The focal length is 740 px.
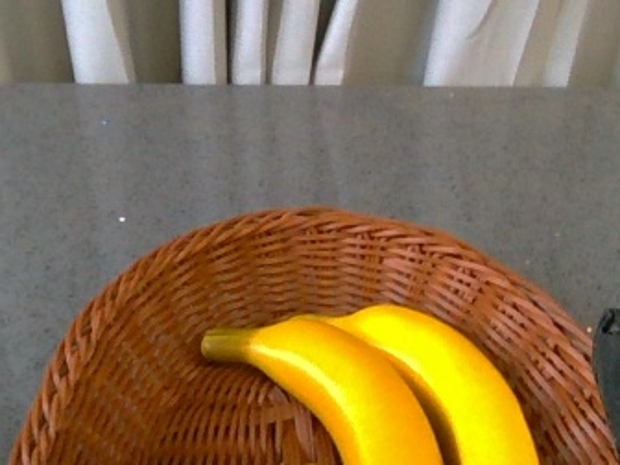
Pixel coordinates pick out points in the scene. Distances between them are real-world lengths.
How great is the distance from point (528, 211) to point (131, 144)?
11.65 inches

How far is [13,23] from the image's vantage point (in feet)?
2.085

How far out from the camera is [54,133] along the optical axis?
1.874 feet

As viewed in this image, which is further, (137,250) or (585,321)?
(137,250)

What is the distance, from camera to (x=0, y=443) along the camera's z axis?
1.153 feet

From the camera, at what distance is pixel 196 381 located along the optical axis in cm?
37.0

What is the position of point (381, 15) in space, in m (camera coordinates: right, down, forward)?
(0.060, -0.184, 0.618)

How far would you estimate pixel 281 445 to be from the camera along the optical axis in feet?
1.123

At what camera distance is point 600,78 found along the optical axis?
680 millimetres

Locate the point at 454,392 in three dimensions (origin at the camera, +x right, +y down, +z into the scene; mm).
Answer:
(61, 67, 328)

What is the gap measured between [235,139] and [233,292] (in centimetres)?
21.8

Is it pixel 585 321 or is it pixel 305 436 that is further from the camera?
pixel 585 321

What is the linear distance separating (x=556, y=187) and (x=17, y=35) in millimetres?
480

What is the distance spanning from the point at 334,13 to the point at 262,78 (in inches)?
3.49

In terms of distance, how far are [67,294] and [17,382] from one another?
6.8 centimetres

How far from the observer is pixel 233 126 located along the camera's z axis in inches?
23.38

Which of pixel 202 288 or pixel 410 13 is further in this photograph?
pixel 410 13

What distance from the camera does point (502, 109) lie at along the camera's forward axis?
63.1cm

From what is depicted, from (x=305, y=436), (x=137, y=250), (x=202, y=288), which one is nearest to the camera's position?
(x=305, y=436)

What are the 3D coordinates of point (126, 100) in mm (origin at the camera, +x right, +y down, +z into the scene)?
(-160, -114, 620)

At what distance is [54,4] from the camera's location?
0.633 metres

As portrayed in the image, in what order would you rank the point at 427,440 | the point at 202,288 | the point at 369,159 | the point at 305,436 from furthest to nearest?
the point at 369,159
the point at 202,288
the point at 305,436
the point at 427,440

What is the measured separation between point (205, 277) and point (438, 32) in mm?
349
